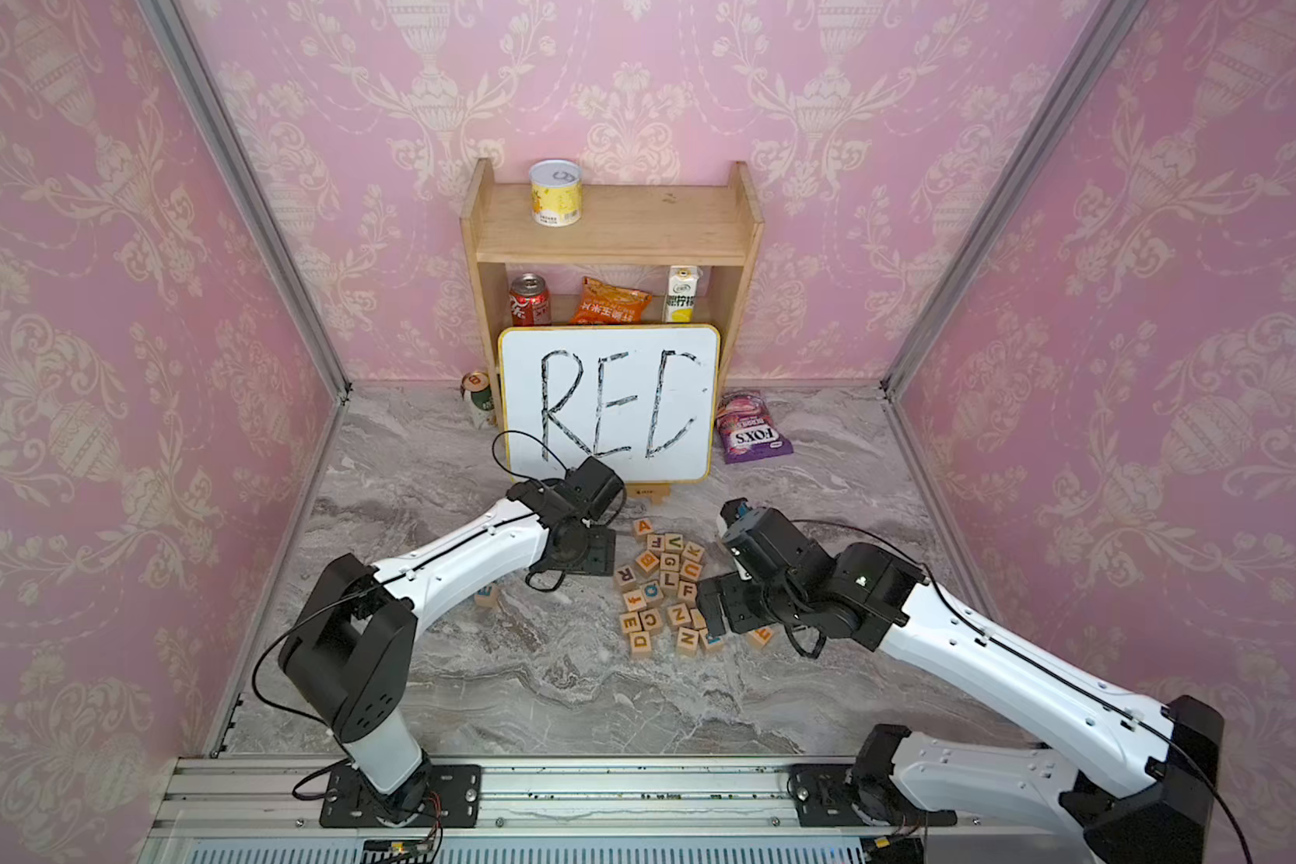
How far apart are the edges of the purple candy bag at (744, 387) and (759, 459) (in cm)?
15.2
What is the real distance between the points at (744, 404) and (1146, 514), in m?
0.599
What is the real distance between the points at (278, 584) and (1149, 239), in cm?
135.9
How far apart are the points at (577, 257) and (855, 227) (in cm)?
51.9
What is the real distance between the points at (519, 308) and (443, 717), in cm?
61.8
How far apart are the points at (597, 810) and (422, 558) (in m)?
0.470
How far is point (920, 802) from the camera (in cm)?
62.0
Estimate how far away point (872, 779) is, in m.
0.658
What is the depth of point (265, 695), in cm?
84.3
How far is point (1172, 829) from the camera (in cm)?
38.1
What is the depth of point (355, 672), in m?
0.450
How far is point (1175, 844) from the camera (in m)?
0.387
